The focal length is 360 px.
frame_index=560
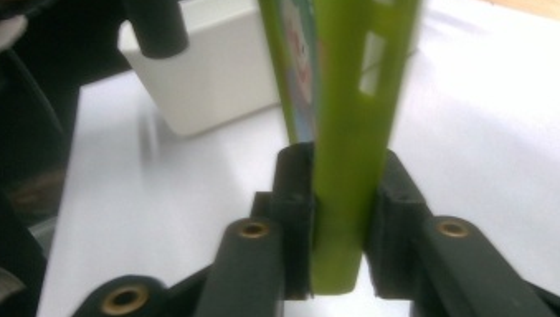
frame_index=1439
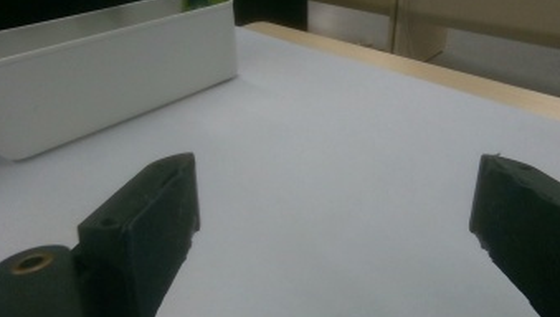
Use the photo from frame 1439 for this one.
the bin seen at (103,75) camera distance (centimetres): 35.6
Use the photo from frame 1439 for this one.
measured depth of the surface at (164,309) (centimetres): 21.6
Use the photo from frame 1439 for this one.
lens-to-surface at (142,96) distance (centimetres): 39.2
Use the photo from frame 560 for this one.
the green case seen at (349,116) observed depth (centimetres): 7.1
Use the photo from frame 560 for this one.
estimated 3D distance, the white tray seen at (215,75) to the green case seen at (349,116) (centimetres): 25.7
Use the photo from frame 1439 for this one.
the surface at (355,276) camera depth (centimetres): 22.1
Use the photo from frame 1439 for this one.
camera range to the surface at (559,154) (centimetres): 29.3
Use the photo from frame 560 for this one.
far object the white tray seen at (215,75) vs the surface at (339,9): white tray seen at (215,75)
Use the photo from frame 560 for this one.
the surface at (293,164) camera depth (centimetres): 9.3
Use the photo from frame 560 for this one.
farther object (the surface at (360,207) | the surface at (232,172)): surface at (232,172)
